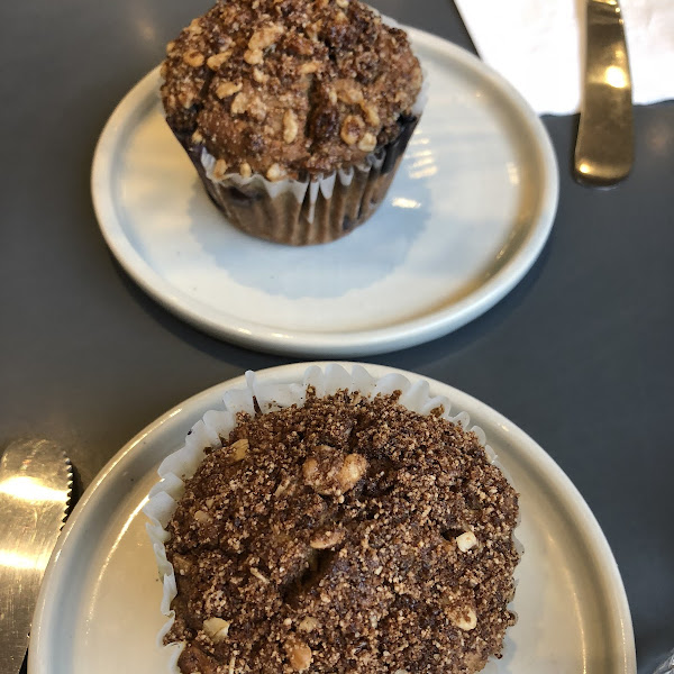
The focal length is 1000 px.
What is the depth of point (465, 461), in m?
0.253
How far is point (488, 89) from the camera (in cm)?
37.2
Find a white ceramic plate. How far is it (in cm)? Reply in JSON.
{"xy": [365, 272], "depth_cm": 33.2}
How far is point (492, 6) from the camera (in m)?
0.412
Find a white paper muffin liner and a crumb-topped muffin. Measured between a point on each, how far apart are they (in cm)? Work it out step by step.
White paper muffin liner: at (274, 401), depth ≈ 27.5 cm
Crumb-topped muffin: at (344, 545), depth ≈ 23.3 cm
Difference in the image plane ≈ 3.6 cm
Depth difference = 27.5 - 23.3 = 4.2 cm
Distance = sqrt(difference in the image plane^2 + depth difference^2) = sqrt(3.6^2 + 4.2^2) = 5.5 cm
